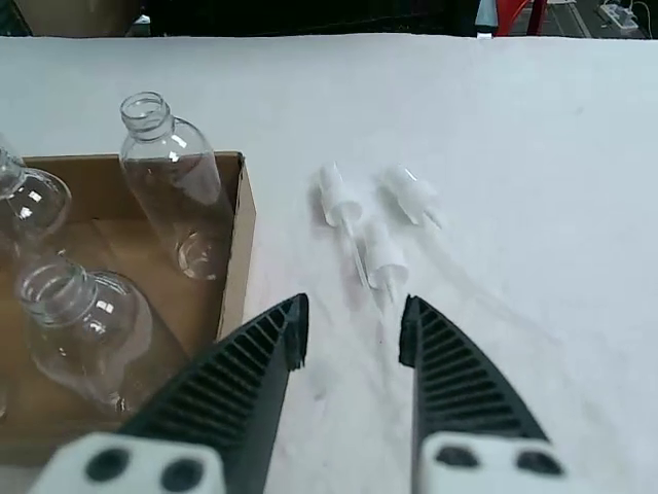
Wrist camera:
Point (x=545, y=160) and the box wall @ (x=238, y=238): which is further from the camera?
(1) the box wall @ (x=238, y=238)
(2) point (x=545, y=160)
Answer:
(2)
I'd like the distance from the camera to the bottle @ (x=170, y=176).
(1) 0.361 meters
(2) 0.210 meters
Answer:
(2)
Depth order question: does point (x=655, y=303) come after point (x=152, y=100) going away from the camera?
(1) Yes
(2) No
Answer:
(1)
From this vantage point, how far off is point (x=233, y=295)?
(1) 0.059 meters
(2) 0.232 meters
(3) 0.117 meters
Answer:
(2)
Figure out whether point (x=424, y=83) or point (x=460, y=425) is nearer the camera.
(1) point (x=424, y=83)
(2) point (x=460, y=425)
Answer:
(2)
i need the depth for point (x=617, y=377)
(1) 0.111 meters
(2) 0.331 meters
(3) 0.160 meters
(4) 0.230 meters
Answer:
(4)
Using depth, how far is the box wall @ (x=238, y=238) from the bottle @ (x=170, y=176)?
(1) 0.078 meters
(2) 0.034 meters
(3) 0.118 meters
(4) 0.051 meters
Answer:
(4)
